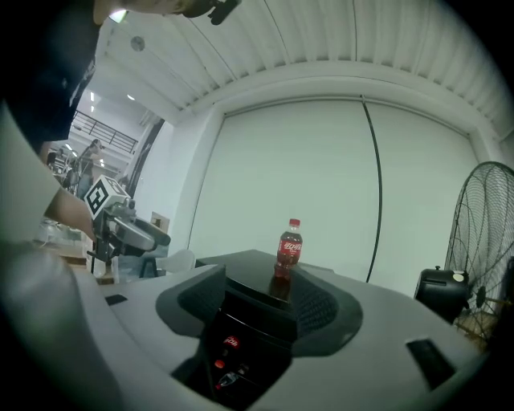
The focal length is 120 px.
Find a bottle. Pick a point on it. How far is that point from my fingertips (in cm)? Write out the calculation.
Where the fingertips would meet: at (250, 263), depth ≈ 10.7 cm
Bottle: at (290, 246), depth ≈ 28.6 cm
Ahead = object depth - fingertip depth = 28.6 - 10.7 = 17.9 cm
Right of the fingertips ≈ 8.6 cm
Down from the fingertips ≈ 4.5 cm
Straight-line distance = √(ahead² + right² + down²) = √(17.9² + 8.6² + 4.5²) = 20.4 cm
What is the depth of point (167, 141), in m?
1.78
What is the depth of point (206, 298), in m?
0.07
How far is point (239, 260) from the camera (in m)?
0.36
